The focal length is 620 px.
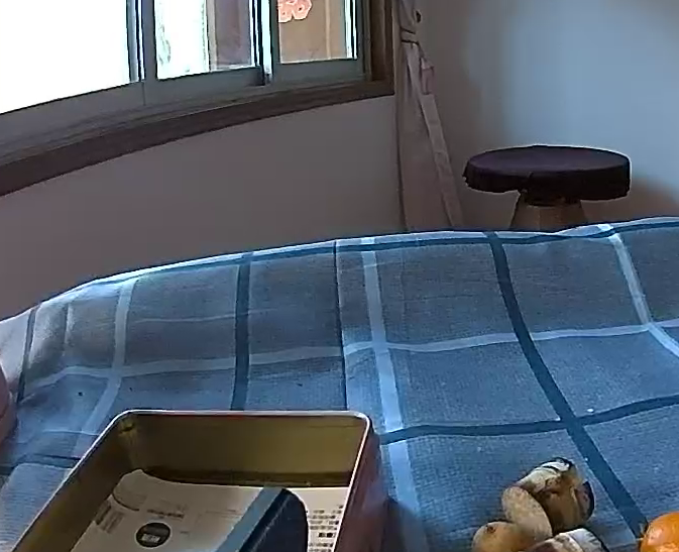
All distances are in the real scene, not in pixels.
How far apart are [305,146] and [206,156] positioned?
1.577 ft

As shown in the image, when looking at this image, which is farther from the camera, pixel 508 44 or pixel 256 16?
pixel 508 44

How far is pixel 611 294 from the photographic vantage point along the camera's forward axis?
45.5 cm

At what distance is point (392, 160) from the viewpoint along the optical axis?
8.351 ft

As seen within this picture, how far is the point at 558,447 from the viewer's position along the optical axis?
12.44 inches

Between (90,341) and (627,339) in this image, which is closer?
(627,339)

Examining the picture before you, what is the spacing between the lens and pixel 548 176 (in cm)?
202.5

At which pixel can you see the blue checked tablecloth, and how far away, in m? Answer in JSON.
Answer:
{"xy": [619, 356], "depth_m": 0.393}

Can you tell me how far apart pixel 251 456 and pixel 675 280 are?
36.0cm

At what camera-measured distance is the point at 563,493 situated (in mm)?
241

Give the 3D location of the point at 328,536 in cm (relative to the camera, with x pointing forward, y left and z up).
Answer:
(27.6, 1.0, -12.1)

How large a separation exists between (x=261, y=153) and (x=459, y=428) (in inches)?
62.95

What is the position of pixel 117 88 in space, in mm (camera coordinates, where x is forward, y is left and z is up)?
(1419, 570, 453)

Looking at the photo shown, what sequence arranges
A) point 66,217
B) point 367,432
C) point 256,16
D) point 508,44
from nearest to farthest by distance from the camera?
1. point 367,432
2. point 66,217
3. point 256,16
4. point 508,44

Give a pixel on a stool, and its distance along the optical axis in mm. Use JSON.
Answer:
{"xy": [549, 180], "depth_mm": 2035}

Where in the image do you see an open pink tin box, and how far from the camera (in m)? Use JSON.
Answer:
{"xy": [123, 537], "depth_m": 0.290}

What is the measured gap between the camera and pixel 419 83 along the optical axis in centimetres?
244.8

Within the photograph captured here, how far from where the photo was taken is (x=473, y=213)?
2.633m

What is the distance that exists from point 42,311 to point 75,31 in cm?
108.5

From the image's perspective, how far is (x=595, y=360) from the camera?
39.4 cm
